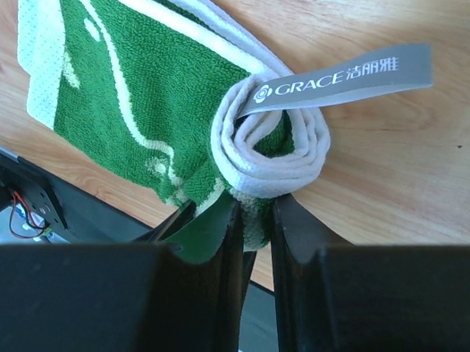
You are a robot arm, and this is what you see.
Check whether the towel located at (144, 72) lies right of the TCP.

No

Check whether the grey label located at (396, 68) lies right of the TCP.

Yes

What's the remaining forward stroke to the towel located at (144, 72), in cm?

Around 4.2cm

